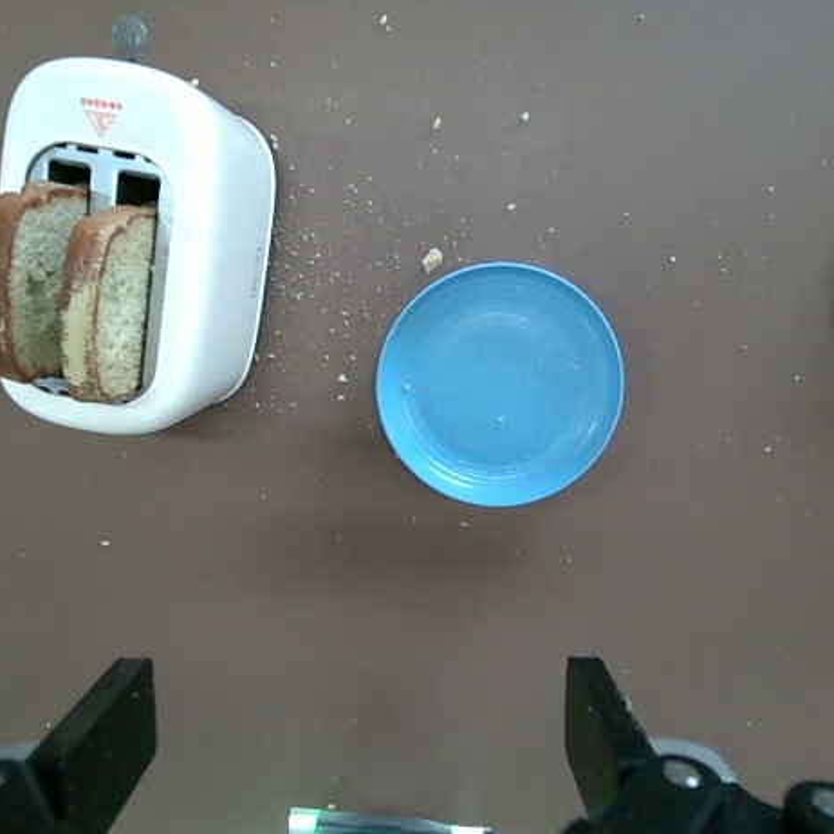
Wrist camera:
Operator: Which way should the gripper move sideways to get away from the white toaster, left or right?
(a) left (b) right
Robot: (b)
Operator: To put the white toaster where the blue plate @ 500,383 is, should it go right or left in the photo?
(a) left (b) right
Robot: (b)
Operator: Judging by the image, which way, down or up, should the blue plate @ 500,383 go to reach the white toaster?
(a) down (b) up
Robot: (b)
